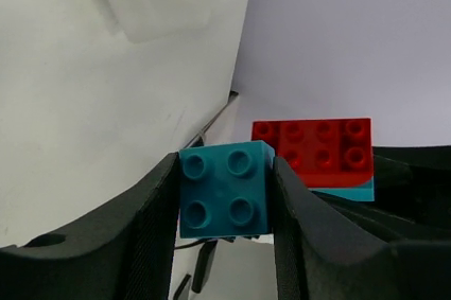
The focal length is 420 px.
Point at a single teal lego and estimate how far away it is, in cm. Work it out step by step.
Location: (225, 189)
Endpoints: (227, 144), (227, 237)
Apparent span = 237 - 144 = 93 px
Actual span ≈ 3.0 cm
Distance = focal length · actual span / apparent span = 420 · 3.0 / 93 = 13.5 cm
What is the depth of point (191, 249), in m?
0.993
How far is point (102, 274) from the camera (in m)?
0.065
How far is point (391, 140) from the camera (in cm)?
81.5
